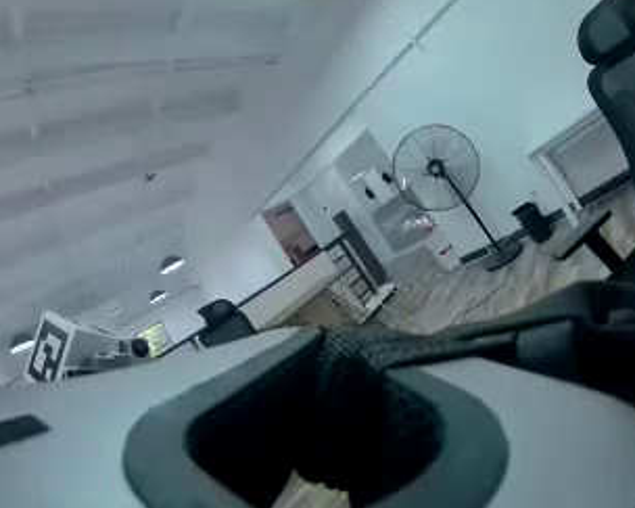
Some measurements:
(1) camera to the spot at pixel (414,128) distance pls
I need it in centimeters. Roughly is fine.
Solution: 283 centimeters.
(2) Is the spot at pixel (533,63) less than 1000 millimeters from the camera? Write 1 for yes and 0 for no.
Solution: 0
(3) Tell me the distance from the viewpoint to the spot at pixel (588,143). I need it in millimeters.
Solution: 1851 millimeters.
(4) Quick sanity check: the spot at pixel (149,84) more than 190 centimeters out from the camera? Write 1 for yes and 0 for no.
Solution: 1
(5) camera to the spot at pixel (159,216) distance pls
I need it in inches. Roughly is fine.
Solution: 219 inches.
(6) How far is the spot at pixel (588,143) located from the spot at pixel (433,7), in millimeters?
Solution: 1764 millimeters.
